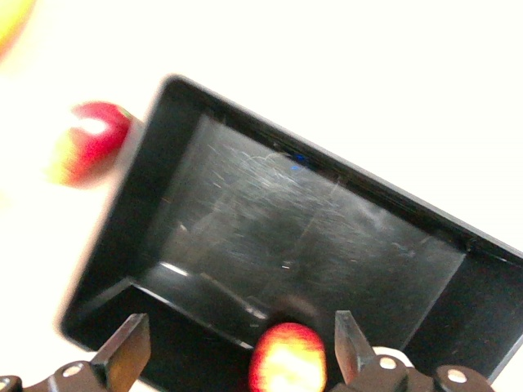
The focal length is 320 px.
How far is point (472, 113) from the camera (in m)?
0.297
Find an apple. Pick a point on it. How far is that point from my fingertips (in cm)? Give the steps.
Where the fingertips would meet: at (244, 319), depth: about 16.4 cm
Apple: at (288, 363), depth: about 28.6 cm
Ahead = object depth - fingertip depth = 28.6 - 16.4 = 12.2 cm
Right of the fingertips: about 3.2 cm
Down from the fingertips: about 8.6 cm
Total distance = sqrt(ahead^2 + right^2 + down^2) = sqrt(12.2^2 + 3.2^2 + 8.6^2) = 15.3 cm
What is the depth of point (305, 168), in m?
0.319
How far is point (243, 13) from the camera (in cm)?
30.9
